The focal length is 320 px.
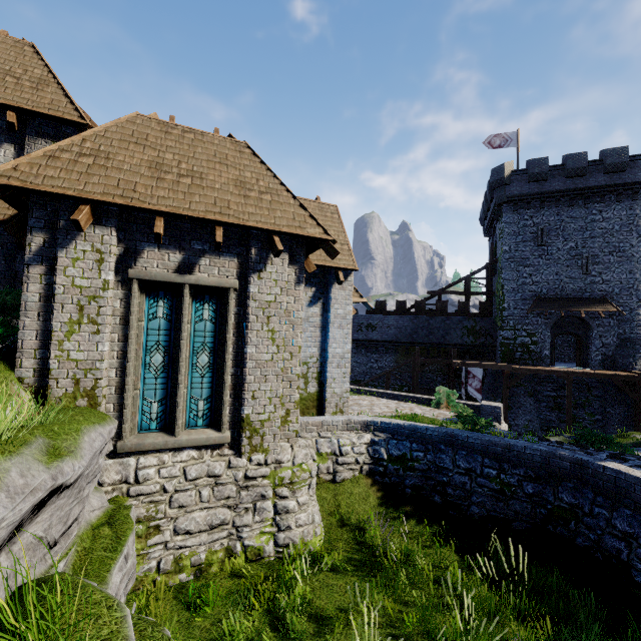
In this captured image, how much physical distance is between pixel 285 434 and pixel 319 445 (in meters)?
1.85

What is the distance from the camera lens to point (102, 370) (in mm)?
6664

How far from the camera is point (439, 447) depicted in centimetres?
969

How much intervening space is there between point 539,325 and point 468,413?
2081 centimetres

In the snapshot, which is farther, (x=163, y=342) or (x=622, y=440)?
(x=622, y=440)

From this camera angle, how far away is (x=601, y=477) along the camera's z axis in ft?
24.7

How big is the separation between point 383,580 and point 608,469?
5.76 m

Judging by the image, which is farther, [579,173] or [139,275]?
[579,173]

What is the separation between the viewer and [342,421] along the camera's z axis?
34.6 feet

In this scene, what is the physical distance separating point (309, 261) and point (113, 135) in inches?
228

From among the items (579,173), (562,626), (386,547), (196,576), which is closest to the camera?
(562,626)

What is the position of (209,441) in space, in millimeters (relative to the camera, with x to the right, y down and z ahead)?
(-2602, 2837, 7535)

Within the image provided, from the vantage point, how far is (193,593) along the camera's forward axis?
6.54 metres

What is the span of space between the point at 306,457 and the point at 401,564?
3267 millimetres

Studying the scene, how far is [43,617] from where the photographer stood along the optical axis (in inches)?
113

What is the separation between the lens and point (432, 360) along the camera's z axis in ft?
92.2

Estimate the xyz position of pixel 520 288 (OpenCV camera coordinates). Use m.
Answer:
(16.96, -2.68, 27.20)

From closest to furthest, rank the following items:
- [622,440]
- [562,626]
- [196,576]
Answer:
1. [562,626]
2. [196,576]
3. [622,440]

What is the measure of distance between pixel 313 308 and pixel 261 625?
8.67 m

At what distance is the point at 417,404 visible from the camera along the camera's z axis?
18.0 m

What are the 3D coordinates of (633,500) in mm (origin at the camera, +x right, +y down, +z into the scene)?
(6794, 3902, 6957)

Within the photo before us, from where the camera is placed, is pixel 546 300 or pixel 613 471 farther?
pixel 546 300

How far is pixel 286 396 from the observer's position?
332 inches
